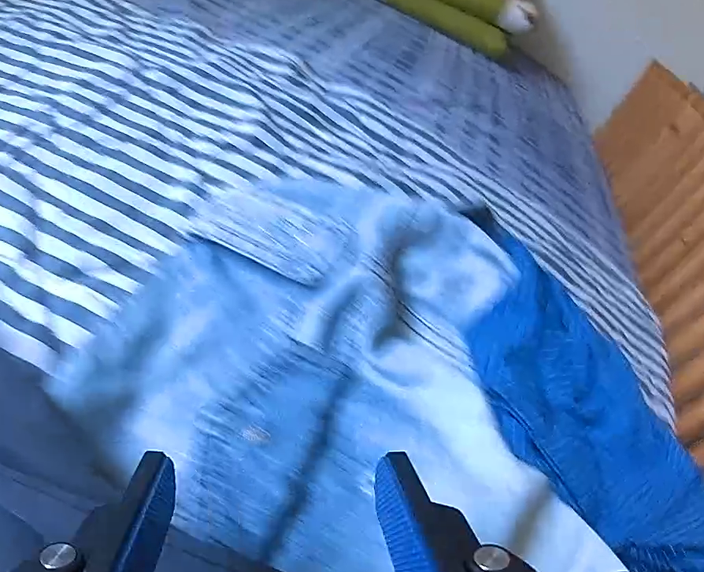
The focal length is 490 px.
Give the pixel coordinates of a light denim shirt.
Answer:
(311,343)

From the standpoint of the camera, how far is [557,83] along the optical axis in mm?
1211

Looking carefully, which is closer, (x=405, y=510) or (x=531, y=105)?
(x=405, y=510)

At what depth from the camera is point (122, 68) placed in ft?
1.17

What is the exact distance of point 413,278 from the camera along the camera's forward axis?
0.838ft

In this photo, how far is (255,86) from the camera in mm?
411

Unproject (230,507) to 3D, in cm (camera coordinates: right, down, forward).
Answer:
(-4.0, 7.6, 15.2)

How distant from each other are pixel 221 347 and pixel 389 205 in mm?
122

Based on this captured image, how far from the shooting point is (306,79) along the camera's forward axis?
46.7 centimetres

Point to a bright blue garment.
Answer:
(587, 391)

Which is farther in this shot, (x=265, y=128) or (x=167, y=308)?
(x=265, y=128)

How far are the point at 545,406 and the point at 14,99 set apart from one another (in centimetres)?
40.5

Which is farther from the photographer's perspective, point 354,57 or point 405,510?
point 354,57

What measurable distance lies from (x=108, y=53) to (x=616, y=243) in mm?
672

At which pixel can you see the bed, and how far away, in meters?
(83, 107), 0.307 meters

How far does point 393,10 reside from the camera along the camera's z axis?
91.9 cm

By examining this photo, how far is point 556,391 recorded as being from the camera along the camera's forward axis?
23.2cm

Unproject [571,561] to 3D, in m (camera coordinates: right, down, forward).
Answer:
(0.094, 0.106, 0.161)

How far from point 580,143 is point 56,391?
99.0cm

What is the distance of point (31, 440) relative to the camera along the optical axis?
5.50 inches
